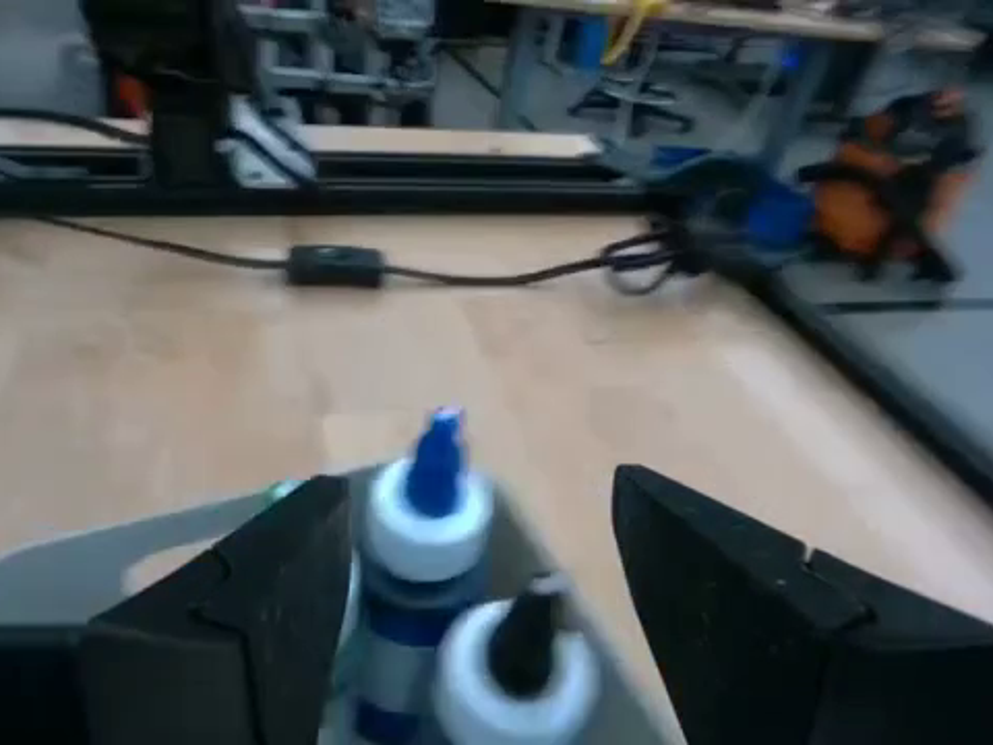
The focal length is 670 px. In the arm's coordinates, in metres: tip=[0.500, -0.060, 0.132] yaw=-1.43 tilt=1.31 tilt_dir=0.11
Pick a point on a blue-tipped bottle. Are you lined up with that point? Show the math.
Blue-tipped bottle: pixel (418, 516)
Where the gripper would land if it went straight down: (456, 627)
Error right in the image ≈ -0.008 m
Error up in the image ≈ 0.022 m
Image right, in the arm's axes = (cos(yaw), sin(yaw)) = (cos(-1.43), sin(-1.43)) = (0.140, -0.990)
Image up, in the arm's axes = (-sin(yaw), cos(yaw)) = (0.990, 0.140)
Move = error right × image right + error up × image up = -0.008 × (0.140, -0.990) + 0.022 × (0.990, 0.140) = (0.021, 0.011) m
Goal = tip + move = (0.500, -0.060) + (0.021, 0.011) = (0.521, -0.049) m
Length of the move = √(0.021² + 0.011²) = 0.024 m
Lined up (within 0.02 m)? 0.024 ≥ 0.02, so no
